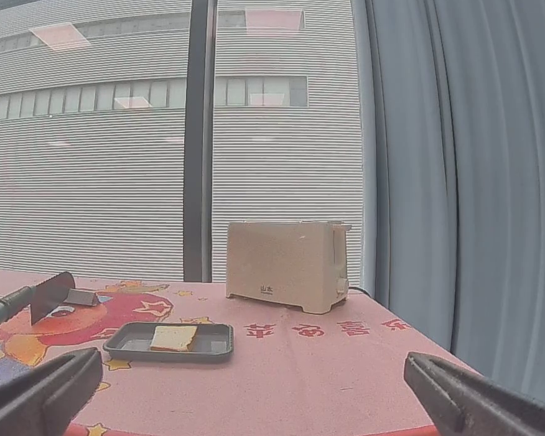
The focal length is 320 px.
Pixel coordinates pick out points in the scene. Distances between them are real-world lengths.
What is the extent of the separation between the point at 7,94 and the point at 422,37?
166.2 centimetres

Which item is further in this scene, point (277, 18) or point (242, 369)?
point (277, 18)

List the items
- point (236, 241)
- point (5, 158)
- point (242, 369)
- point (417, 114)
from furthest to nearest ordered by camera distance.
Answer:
point (5, 158) > point (417, 114) > point (236, 241) > point (242, 369)

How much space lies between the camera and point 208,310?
57.2cm

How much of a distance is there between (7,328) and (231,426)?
0.378m

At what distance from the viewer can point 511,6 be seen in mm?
979

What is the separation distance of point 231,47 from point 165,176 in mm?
550

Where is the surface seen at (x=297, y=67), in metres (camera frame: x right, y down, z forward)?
(0.097, -0.560, 1.145)

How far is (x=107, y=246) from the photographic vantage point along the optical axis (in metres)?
1.184

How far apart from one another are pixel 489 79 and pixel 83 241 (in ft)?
5.425

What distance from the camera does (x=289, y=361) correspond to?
0.371 m

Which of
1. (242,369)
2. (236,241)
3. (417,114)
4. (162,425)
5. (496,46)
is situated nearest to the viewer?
(162,425)

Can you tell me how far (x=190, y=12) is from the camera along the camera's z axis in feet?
3.493

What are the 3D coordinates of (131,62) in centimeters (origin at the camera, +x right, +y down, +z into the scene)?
(-55.6, -61.2, 113.9)

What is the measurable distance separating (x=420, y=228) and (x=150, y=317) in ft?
2.507

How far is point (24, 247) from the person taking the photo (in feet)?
3.845

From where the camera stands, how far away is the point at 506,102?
3.271 feet

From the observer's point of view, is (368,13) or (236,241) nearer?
(236,241)

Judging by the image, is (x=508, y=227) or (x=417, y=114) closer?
(x=417, y=114)

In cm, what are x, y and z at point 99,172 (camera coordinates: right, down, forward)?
(-67.3, -17.1, 116.4)

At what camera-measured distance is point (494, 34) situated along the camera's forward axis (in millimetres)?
983

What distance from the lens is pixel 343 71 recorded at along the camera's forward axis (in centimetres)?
114.9

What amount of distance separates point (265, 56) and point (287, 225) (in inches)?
32.32
